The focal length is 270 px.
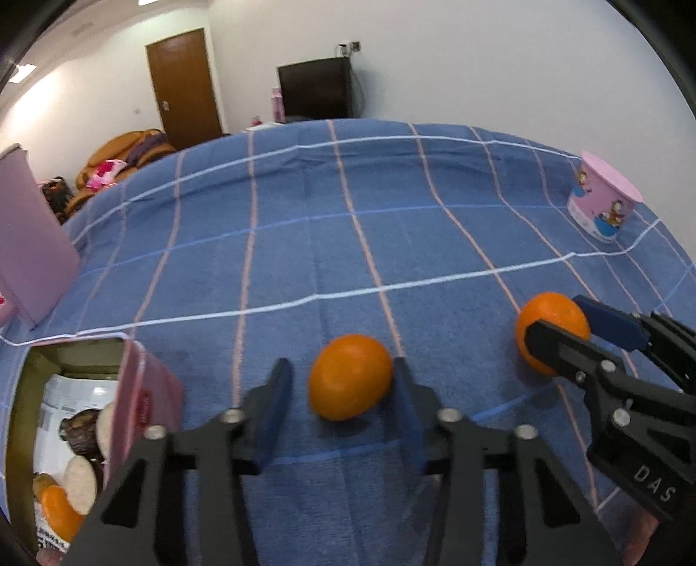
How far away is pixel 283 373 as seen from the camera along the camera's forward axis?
0.108 meters

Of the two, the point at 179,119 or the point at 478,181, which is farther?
the point at 179,119

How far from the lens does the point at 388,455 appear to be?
0.102m

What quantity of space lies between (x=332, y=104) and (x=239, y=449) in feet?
5.428

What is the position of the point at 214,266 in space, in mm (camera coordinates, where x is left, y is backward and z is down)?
(99, -192, -25)

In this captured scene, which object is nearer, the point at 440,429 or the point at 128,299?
the point at 440,429

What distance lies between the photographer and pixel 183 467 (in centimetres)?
6.0

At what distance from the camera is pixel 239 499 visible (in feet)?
0.157

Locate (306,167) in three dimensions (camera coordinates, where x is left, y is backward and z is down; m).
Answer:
(0.034, -0.239, -0.128)

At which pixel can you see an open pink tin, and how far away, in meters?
(130,361), 0.088 meters

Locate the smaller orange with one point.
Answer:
(350,376)

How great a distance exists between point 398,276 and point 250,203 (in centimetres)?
15.9

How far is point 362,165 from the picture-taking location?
0.242 meters

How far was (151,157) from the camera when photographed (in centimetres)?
208.1

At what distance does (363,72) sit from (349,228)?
4.877 feet

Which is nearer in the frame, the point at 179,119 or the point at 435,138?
the point at 435,138

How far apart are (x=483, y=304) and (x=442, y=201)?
0.130 metres

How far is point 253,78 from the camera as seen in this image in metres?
1.949

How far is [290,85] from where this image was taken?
4.512 ft
